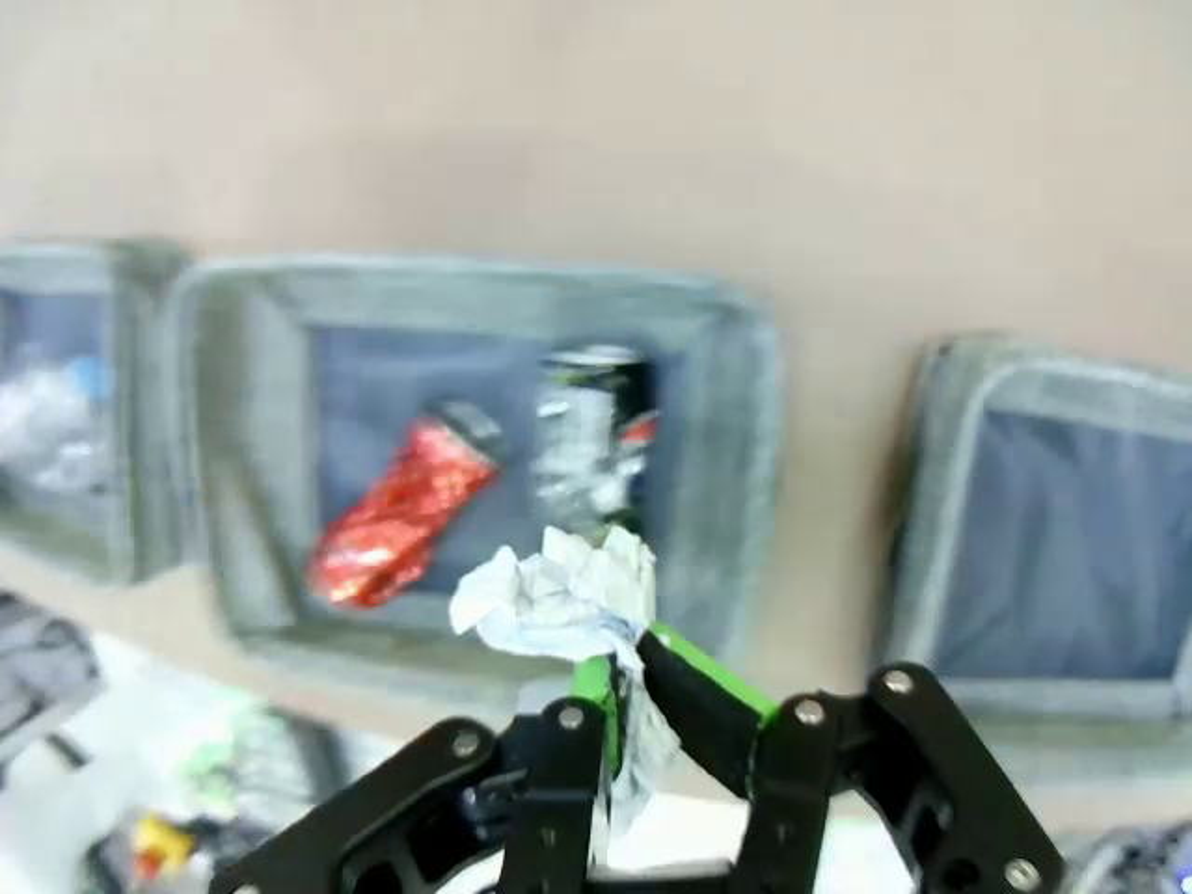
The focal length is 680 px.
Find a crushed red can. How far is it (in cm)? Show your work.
Pixel: (375, 550)
Endpoints: (335, 602), (485, 415)
Span in pixels = √((485 − 335)² + (602 − 415)²) = 240 px
True span ≈ 13.4 cm
Depth = focal length × true span ÷ span in pixels = 680 × 13.4 ÷ 240 = 38.0 cm
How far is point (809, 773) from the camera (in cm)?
8.8
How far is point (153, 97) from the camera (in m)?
0.360
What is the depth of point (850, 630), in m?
0.363
